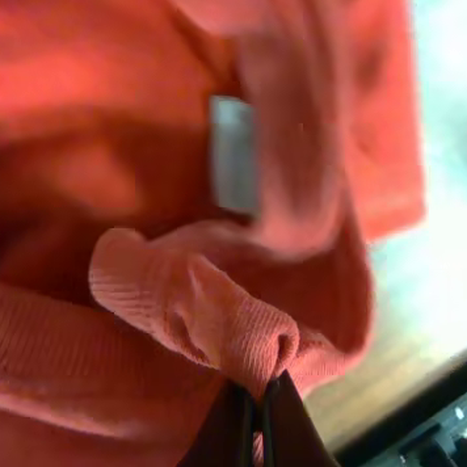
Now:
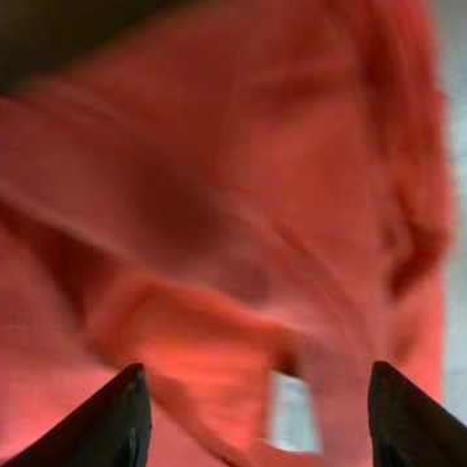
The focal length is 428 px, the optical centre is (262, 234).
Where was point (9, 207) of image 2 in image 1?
out of view
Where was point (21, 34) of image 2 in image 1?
out of view
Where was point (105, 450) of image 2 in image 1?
on the gripper
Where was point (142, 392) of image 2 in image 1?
on the gripper
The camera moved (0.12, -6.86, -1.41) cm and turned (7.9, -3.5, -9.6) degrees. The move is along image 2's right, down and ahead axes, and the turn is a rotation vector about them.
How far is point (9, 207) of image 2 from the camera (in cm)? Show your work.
In image 1: out of view, so can't triangulate
Depth by eye: about 10.9 cm
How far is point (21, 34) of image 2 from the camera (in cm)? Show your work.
In image 1: out of view, so can't triangulate
Depth by eye: about 12.5 cm
